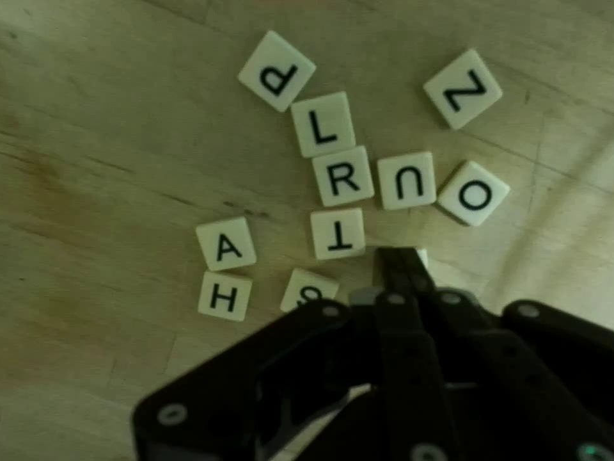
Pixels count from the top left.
1. How distant is the point at (59, 417) from the point at (388, 316) (mm)? No need to be exact. Leave out the unit.
178
2. closest to cam between the point at (59, 417) and the point at (259, 96)?
point at (259, 96)
3. Checking: how far is the point at (388, 316) from my camera right now (mm)? No need to be exact. Leave out the unit.
118
4. What's the camera's distance to the point at (350, 31) (mm)? No need to be exact. Leave out the unit.
149
5. what depth is the point at (355, 415) at
Report lengths in mm. No need to be exact. Leave out the unit.
88
